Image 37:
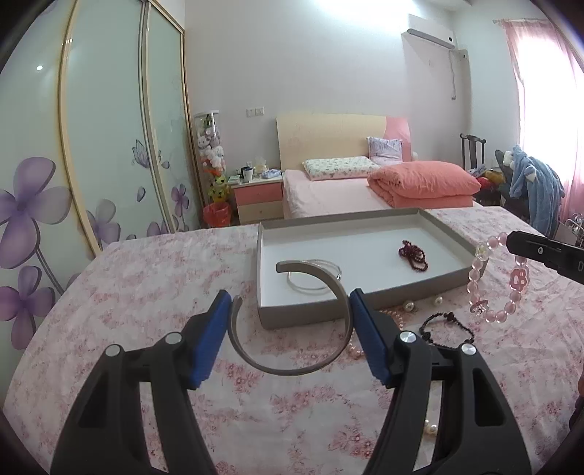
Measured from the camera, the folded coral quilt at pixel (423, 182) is 112 centimeters away.
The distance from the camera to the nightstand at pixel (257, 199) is 203 centimeters.
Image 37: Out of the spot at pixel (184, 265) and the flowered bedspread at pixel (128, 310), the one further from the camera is the spot at pixel (184, 265).
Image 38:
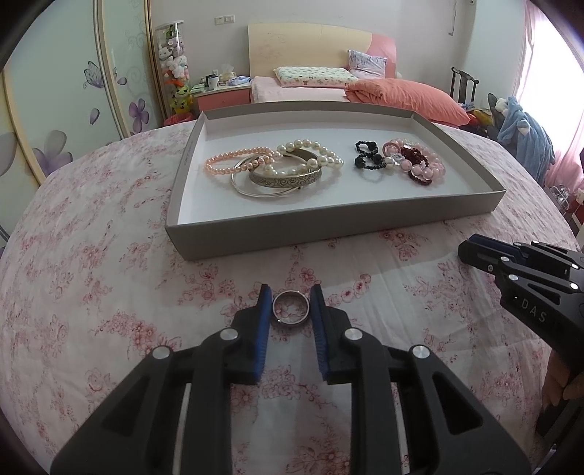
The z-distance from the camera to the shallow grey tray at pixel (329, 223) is 14 centimeters.
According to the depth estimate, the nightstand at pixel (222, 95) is 149 centimeters from the camera.
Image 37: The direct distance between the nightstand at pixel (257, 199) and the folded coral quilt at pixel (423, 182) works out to 141 centimeters.
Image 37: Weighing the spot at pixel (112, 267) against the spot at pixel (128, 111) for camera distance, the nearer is the spot at pixel (112, 267).
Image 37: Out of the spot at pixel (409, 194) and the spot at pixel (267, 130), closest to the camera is the spot at pixel (409, 194).
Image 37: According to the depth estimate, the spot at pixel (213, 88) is 179 centimeters from the camera.
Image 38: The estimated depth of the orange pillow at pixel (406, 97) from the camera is 91 centimeters.
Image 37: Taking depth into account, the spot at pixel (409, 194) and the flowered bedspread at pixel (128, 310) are 133 centimeters apart.
